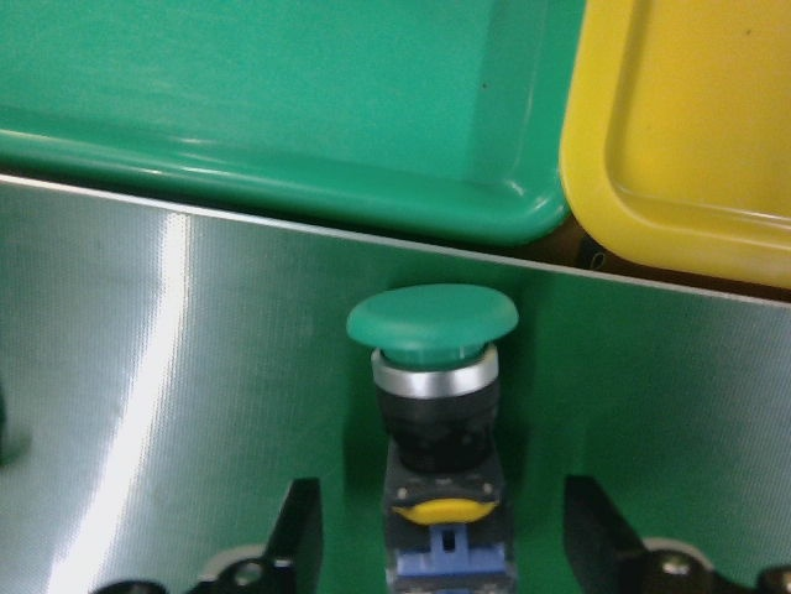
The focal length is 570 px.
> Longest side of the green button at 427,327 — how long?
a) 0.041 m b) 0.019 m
a
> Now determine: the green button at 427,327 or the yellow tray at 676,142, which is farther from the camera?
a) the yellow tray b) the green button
a
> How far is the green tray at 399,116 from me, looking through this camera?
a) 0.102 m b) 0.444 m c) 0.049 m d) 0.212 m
d
